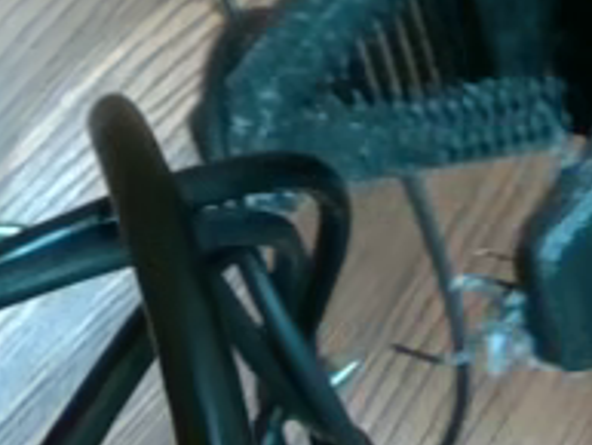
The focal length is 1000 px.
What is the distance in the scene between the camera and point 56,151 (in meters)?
0.42

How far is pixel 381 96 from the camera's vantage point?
0.502 feet

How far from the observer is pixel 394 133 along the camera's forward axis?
0.511 feet

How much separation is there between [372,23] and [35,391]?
0.30m

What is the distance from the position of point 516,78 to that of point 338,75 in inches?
1.52

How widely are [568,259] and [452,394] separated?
1.204 ft

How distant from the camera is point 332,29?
144 millimetres

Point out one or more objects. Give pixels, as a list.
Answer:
- cables [194, 326]

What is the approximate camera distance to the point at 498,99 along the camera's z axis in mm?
168

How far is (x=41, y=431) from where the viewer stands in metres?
0.40

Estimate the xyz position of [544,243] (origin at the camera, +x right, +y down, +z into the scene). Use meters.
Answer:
(0.022, 0.002, 0.088)

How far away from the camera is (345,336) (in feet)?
1.44

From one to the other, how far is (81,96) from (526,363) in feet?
0.76

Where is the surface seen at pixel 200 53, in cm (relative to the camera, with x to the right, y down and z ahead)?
(-4.3, -7.6, 44.6)

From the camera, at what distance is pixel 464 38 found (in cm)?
16.1
